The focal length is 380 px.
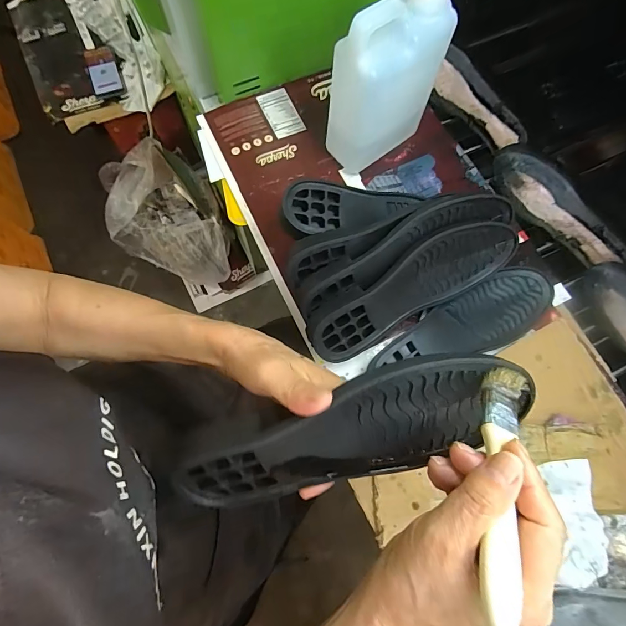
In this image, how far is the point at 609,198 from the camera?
631mm

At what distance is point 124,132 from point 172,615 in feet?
4.000

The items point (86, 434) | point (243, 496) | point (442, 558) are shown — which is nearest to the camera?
point (442, 558)

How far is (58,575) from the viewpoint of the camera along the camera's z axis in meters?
0.164

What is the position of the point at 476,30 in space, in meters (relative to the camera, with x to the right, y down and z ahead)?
(0.290, -0.502, 0.669)

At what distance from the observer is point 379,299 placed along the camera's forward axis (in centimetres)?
39.1

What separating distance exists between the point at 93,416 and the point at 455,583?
0.791 feet

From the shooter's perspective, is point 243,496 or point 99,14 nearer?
point 243,496

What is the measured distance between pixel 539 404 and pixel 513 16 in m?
0.712

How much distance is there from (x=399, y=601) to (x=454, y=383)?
129mm

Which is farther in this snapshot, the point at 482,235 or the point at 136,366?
the point at 136,366

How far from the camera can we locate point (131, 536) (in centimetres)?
23.0

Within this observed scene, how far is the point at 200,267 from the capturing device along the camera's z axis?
3.589 ft

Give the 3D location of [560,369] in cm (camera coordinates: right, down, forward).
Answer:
(29.0, 6.7, 44.1)

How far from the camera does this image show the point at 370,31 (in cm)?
36.4

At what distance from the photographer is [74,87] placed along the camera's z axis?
98.2 cm

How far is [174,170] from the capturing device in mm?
1120

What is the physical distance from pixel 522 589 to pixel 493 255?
33.9 centimetres

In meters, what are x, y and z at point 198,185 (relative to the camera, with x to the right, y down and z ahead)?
(-0.338, -0.377, 1.111)

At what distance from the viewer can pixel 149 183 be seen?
3.441ft

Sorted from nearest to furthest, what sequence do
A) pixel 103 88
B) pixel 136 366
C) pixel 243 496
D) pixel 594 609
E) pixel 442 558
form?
pixel 442 558
pixel 243 496
pixel 594 609
pixel 136 366
pixel 103 88

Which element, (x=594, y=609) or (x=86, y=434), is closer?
(x=86, y=434)

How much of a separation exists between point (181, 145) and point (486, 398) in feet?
3.997
